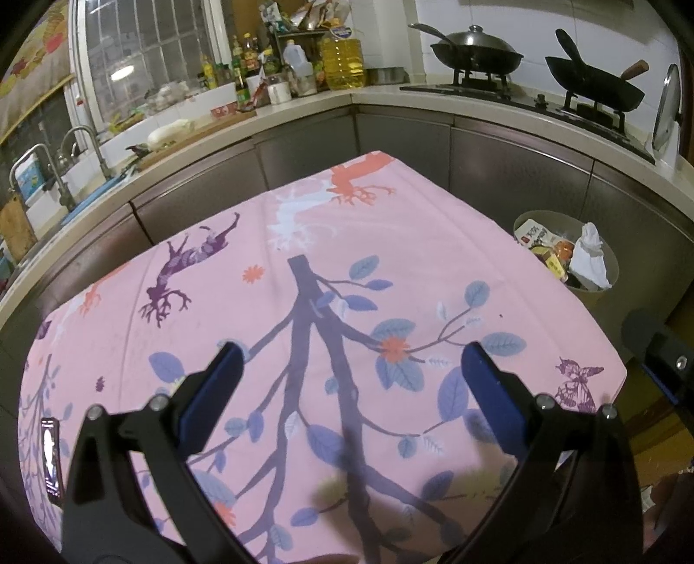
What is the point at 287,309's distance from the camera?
28.2 centimetres

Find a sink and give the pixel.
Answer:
(92, 198)

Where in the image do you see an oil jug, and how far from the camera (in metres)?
(343, 61), 0.823 metres

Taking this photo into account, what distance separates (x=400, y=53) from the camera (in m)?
0.900

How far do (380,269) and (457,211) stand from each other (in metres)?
0.156

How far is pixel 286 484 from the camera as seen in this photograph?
0.529 feet

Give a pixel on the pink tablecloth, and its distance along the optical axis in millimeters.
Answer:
[391, 243], 334 millimeters

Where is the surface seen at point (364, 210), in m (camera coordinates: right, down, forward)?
(0.020, -0.097, 0.395)

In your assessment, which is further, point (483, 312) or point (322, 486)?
point (483, 312)

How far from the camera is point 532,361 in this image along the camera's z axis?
201 millimetres

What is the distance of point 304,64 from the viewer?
0.841 meters

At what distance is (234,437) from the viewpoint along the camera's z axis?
190 millimetres

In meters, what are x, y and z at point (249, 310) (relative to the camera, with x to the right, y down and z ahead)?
(-0.116, 0.041, 0.287)

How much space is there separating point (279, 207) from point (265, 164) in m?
0.359

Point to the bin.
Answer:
(607, 256)

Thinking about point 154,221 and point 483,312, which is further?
point 154,221

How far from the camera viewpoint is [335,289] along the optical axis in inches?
11.56

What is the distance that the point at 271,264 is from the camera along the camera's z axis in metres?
0.335

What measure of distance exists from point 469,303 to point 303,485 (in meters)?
0.231

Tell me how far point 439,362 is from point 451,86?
821 mm

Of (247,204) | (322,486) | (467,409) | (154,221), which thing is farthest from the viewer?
(154,221)

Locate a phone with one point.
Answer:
[50, 451]
